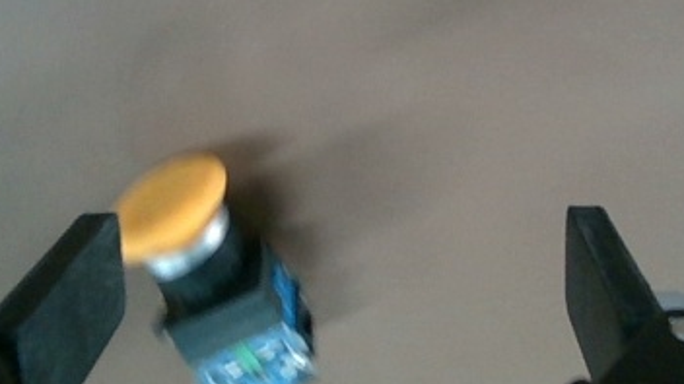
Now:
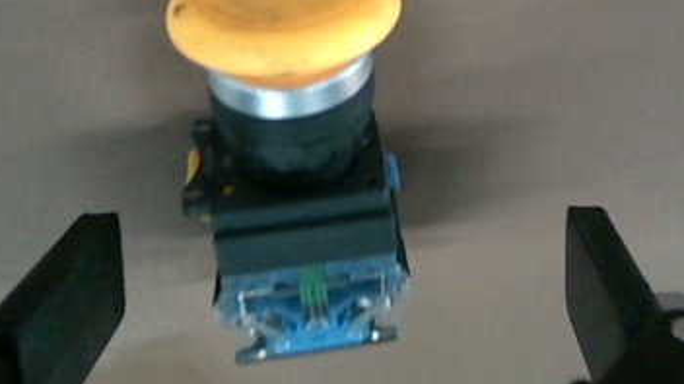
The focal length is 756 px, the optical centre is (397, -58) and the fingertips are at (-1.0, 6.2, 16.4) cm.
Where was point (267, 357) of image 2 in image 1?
out of view
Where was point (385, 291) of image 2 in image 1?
[294, 353]
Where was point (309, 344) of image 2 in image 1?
out of view
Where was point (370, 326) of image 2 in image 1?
[297, 374]
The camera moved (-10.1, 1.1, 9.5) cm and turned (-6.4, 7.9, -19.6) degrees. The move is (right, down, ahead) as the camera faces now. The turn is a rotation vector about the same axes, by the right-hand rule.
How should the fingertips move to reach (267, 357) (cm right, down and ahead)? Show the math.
Match in image 1: out of view, so can't triangulate
Depth ≈ 15.1 cm
Right of the camera = (x - centre x) * depth / focal length = (267 - 397) * 15.1 / 756 = -2.6 cm
Down from the camera = (y - centre y) * depth / focal length = (357 - (-58)) * 15.1 / 756 = 8.3 cm
Offset = (right, down, depth) - fingertips = (-2.6, 8.3, 15.1) - (-1.0, 6.2, 16.4) = (-1.6, 2.1, -1.3) cm
Between the fingers? no
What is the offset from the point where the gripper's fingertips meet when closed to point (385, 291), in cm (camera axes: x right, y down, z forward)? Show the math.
Match in image 1: (294, 353)
Lens distortion: small
Without the rotation = (294, 353) rotated by (6.4, -7.9, 19.6) degrees = (76, 191)
Disparity in x = 76 - 385 = -309 px
Pixels from centre = 76 - 397 = -321 px
Depth = (focal length * move right - pixels from centre * move ahead) / disparity = (756 * (-10.1) - (-321) * 9.5) / (-309) = (-7635.6 - (-3049.5)) / (-309) = -4586.1 / (-309) = 14.8 cm
Right of the camera = (x - centre x) * depth / focal length = (385 - 397) * 14.8 / 756 = -0.2 cm
Down from the camera = (y - centre y) * depth / focal length = (291 - (-58)) * 14.8 / 756 = 6.8 cm
Offset = (right, down, depth) - fingertips = (-0.2, 6.8, 14.8) - (-1.0, 6.2, 16.4) = (0.8, 0.6, -1.6) cm
Between the fingers? yes
